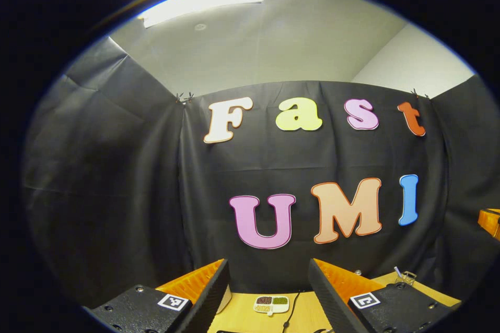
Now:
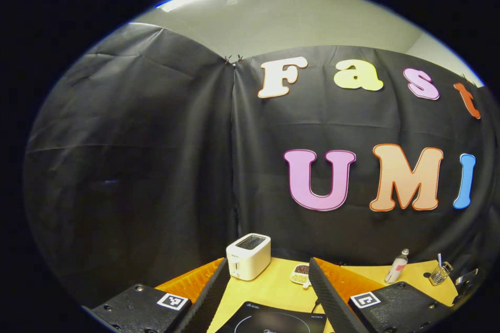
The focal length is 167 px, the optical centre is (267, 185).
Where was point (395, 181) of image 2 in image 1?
[335, 215]
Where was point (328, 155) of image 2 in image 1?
[270, 200]
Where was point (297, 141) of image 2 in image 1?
[241, 187]
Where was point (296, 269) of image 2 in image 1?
[257, 301]
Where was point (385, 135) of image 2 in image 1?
[322, 174]
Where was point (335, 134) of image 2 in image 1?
[276, 178]
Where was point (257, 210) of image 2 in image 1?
[210, 252]
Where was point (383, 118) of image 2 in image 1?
[321, 157]
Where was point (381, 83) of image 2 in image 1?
[320, 122]
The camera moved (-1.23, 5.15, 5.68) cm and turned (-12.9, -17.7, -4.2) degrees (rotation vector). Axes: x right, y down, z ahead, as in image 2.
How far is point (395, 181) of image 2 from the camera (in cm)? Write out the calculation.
In image 1: (335, 215)
Lens distortion: too large to triangulate
Depth by eye ~ 53.5 cm
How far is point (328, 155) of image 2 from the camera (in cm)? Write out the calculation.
In image 1: (270, 200)
Lens distortion: too large to triangulate
Depth by eye ~ 64.5 cm
